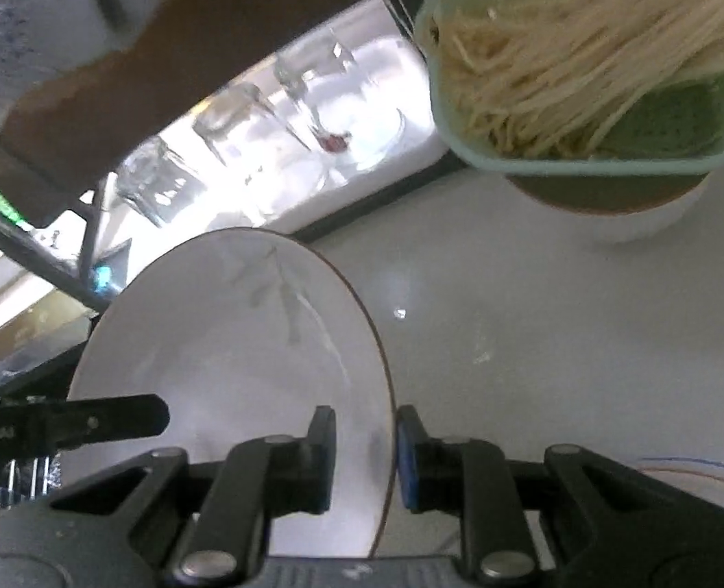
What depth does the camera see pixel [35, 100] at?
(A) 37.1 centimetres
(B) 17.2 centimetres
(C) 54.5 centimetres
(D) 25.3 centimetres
D
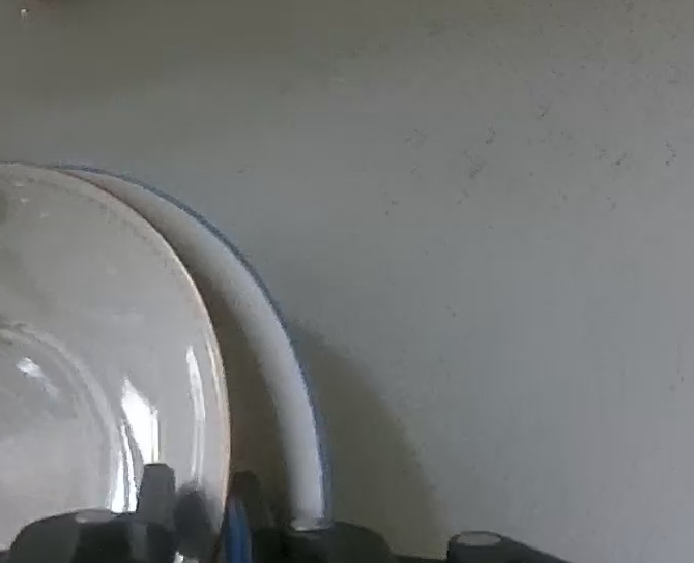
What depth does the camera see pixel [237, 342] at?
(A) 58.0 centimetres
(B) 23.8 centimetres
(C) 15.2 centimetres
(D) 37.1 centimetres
C
